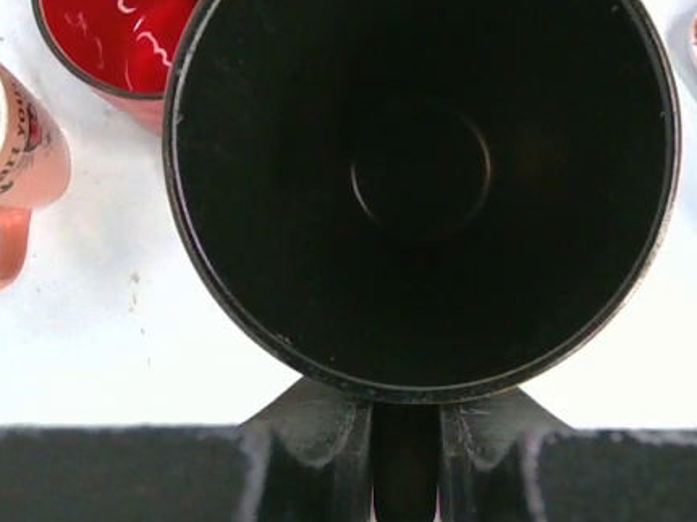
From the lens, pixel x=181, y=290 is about 0.33 m away.
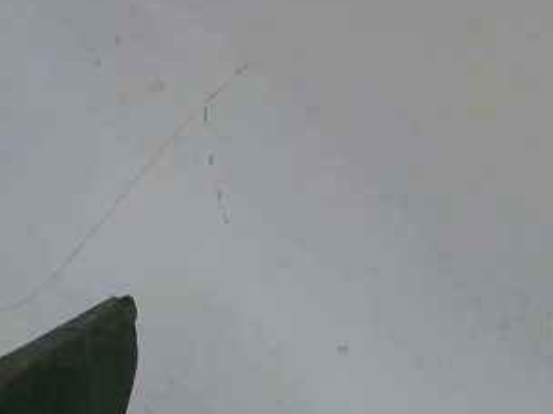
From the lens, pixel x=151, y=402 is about 0.30 m away.
